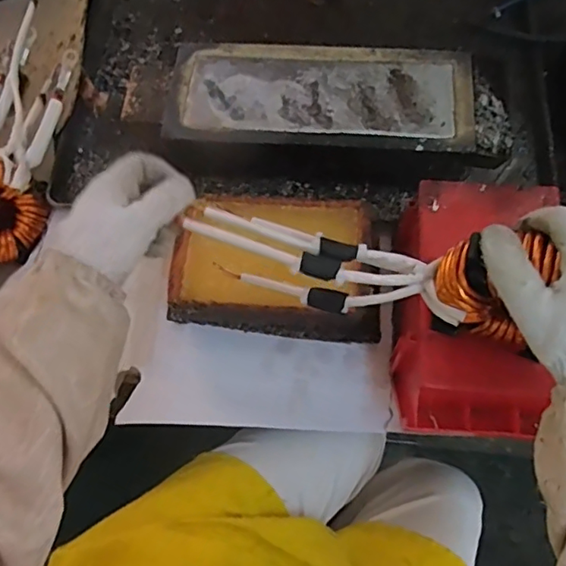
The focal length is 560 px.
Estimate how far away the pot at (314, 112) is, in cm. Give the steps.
Opposite edges: (162, 125), (507, 158)
Actual size ~ 41.4 cm
Size in the image = sqrt((507 - 162)**2 + (158 - 125)**2) = 347 px
Distance from the camera = focal length * actual size / size in the image = 560 * 41.4 / 347 = 66.8 cm
